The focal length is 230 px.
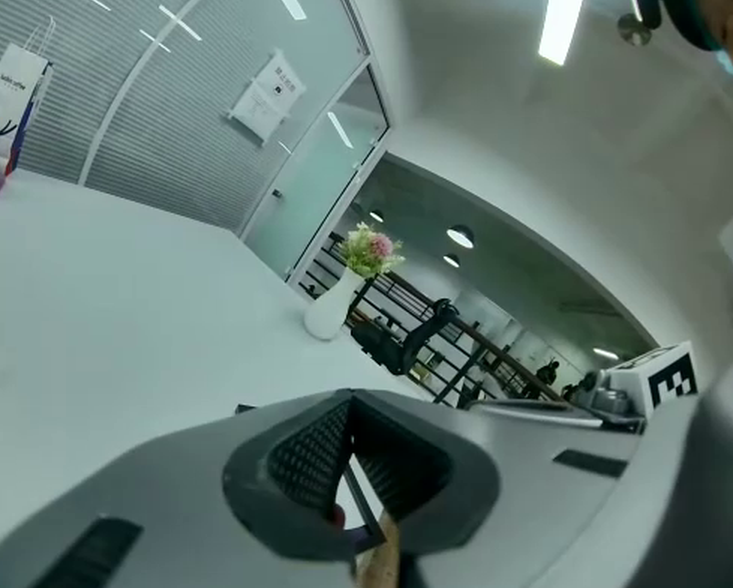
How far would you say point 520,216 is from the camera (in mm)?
1999

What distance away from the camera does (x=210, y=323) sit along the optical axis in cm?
36.8

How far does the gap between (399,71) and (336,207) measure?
5.168 feet

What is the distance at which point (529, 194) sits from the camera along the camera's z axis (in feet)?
6.434

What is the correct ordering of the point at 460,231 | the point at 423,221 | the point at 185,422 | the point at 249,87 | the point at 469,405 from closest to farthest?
the point at 469,405, the point at 185,422, the point at 249,87, the point at 460,231, the point at 423,221

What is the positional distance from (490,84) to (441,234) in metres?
3.933

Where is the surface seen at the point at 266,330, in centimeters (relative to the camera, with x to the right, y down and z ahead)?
(-22.2, 8.4, 47.3)

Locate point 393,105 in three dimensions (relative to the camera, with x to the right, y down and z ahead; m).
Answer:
(0.316, -1.965, 1.916)

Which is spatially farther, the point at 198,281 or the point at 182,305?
the point at 198,281

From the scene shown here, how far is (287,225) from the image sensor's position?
2452 millimetres

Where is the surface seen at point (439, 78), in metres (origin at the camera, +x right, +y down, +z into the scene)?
(0.999, -2.722, 2.113)

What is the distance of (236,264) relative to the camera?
658 millimetres

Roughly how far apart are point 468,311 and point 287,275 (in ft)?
17.524

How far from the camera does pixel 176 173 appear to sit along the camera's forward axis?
893 mm

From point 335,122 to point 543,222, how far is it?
7.478 feet

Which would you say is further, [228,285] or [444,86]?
[444,86]

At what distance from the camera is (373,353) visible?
72.20 inches

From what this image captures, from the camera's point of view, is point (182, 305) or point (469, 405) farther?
point (182, 305)

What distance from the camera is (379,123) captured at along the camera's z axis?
2.104m

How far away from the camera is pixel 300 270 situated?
2.544m

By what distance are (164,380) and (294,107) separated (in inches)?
67.50

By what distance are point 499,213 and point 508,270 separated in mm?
3958

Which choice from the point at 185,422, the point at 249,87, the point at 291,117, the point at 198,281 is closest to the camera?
the point at 185,422
